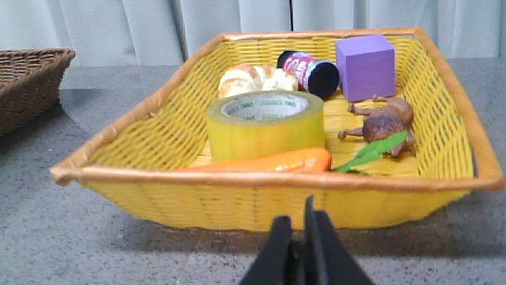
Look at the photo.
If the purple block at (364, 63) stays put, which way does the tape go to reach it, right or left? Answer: right
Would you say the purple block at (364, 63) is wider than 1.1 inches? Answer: yep
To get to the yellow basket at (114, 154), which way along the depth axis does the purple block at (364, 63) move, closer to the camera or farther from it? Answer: closer
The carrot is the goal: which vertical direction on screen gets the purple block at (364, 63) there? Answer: down
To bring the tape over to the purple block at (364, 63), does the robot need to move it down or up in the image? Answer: up
